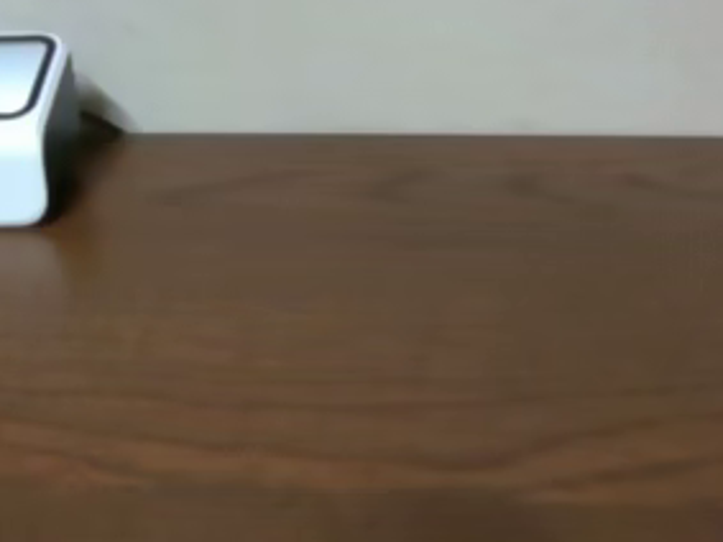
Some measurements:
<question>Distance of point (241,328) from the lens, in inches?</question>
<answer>16.0 in</answer>
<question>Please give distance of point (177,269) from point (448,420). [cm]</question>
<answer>18.0 cm</answer>
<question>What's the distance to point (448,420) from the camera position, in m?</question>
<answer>0.354 m</answer>
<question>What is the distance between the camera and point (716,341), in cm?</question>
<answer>40.2 cm</answer>
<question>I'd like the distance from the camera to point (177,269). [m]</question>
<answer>0.451 m</answer>
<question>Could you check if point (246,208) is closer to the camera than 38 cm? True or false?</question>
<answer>false</answer>
